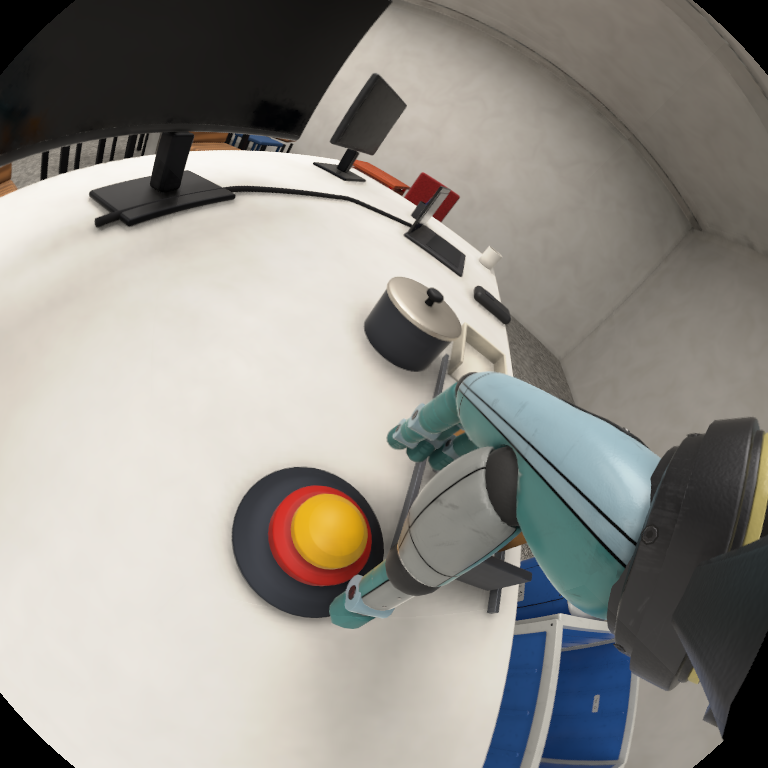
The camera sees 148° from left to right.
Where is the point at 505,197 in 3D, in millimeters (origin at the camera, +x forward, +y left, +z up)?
(3112, -1581, 2427)

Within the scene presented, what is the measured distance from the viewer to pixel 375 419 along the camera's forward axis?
12.87 inches

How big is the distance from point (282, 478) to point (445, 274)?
2.517 ft

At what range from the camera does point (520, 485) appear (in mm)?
72

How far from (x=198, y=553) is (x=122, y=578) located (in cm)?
6.3

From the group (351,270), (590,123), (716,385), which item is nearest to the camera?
(351,270)

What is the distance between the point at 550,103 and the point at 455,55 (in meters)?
1.361

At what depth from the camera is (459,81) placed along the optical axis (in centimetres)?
227.3

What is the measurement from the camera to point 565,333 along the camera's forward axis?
12.866 ft

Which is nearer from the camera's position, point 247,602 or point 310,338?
point 247,602

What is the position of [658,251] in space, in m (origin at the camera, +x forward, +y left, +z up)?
(2.650, -3.940, 1.902)

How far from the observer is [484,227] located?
3.446m

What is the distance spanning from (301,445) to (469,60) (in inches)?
183.92

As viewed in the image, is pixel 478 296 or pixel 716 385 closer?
pixel 478 296

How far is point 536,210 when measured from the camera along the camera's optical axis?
3.075m

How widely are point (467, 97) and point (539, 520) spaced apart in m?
4.461

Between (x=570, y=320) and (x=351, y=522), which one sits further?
(x=570, y=320)

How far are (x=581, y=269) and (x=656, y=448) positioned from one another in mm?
2629

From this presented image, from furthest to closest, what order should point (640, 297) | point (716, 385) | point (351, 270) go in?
point (640, 297), point (716, 385), point (351, 270)

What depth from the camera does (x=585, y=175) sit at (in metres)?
2.536

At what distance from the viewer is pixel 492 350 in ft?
1.873

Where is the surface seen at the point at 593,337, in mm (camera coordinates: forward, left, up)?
(3652, -3143, 698)

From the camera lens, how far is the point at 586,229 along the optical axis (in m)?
2.961
